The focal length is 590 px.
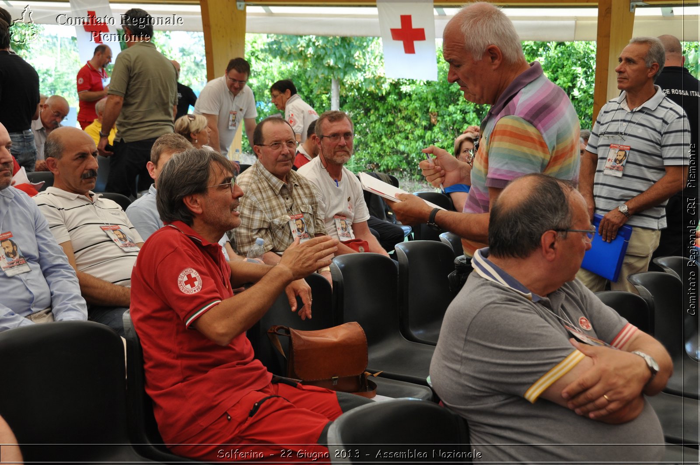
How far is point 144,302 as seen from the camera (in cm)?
178

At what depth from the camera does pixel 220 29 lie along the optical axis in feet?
23.9

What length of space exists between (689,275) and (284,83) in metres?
4.94

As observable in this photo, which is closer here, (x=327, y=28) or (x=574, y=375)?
(x=574, y=375)

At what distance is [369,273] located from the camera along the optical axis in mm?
2814

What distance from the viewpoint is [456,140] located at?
16.4ft

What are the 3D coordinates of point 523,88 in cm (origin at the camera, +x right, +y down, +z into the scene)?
(58, -48, 195)

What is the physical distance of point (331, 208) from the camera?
3885mm

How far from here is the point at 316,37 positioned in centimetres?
1171

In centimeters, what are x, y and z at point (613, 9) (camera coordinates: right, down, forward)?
(245, -208, 548)

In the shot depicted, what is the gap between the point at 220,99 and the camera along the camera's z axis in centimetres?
620

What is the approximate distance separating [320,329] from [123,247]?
1.08m

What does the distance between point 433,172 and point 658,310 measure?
4.19 ft

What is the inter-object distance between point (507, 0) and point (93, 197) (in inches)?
239

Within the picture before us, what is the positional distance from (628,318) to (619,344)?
35.9 inches

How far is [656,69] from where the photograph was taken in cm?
334

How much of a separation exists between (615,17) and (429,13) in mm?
1877

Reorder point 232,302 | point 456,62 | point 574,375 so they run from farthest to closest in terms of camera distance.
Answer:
point 456,62 → point 232,302 → point 574,375

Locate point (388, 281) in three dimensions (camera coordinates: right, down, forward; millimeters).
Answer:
(188, 239, 2889)

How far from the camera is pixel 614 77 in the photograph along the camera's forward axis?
5.36 m

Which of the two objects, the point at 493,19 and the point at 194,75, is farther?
the point at 194,75

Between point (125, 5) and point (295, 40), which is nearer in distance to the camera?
point (125, 5)

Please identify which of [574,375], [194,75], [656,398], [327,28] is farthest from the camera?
[194,75]
